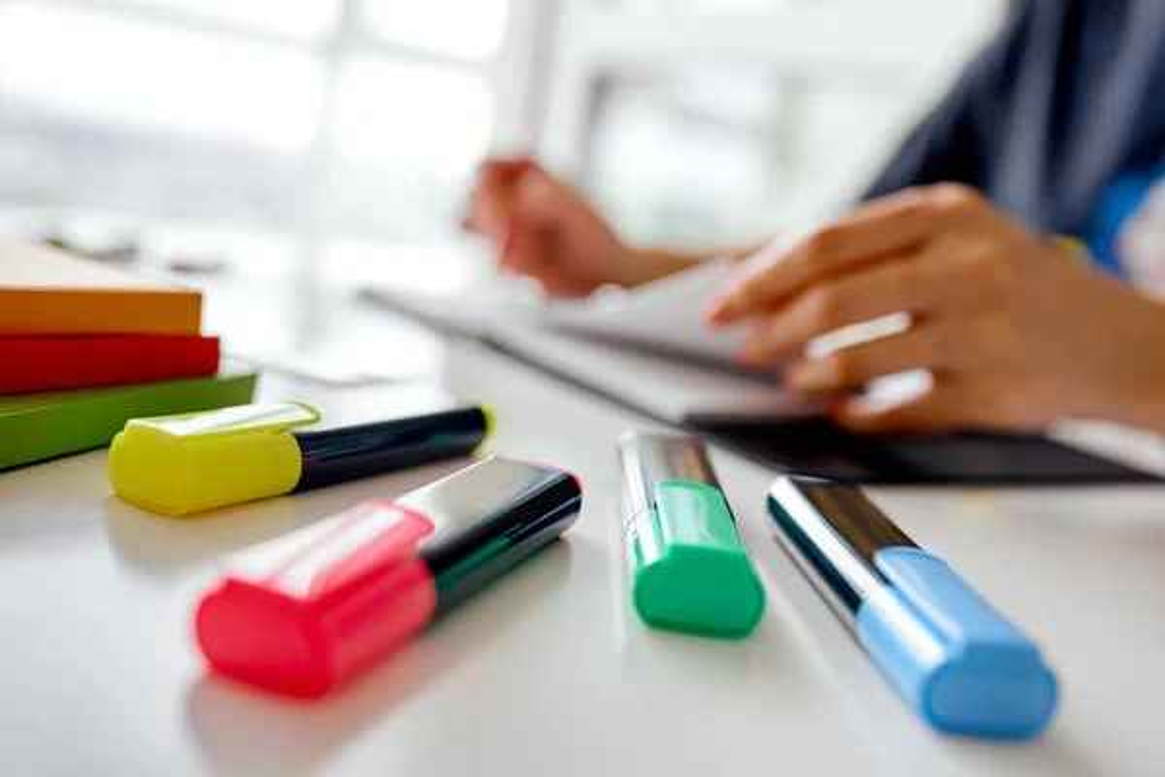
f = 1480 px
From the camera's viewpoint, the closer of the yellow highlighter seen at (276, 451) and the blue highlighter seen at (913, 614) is the blue highlighter.
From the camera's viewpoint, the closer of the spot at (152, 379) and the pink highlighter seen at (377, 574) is the pink highlighter seen at (377, 574).
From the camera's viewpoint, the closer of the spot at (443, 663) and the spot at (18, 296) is the spot at (443, 663).
